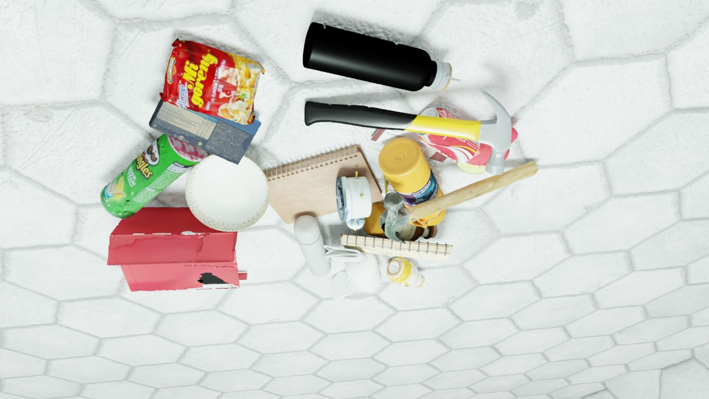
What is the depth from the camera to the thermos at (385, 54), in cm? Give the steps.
Edges: (304, 43), (450, 79)
True size across the line of sight ≈ 21.3 cm
Size in pixels = √((450 − 304)² + (79 − 43)²) = 150 px
Focal length ≈ 510 px
Distance from the camera = focal length × true size / size in pixels = 510 × 21.3 / 150 = 72.4 cm
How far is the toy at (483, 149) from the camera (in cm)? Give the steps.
Edges: (460, 170), (517, 132)
True size across the line of sight ≈ 12.1 cm
Size in pixels = √((517 − 460)² + (170 − 132)²) = 69 px
Distance from the camera = focal length × true size / size in pixels = 510 × 12.1 / 69 = 89.4 cm
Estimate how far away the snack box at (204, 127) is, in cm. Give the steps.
Edges: (158, 105), (250, 143)
True size across the line of sight ≈ 15.5 cm
Size in pixels = √((250 − 158)² + (143 − 105)²) = 100 px
Distance from the camera = focal length × true size / size in pixels = 510 × 15.5 / 100 = 79.0 cm
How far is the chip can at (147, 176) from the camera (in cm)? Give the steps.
Edges: (104, 208), (187, 143)
True size across the line of sight ≈ 18.0 cm
Size in pixels = √((187 − 104)² + (208 − 143)²) = 105 px
Distance from the camera = focal length × true size / size in pixels = 510 × 18.0 / 105 = 87.4 cm
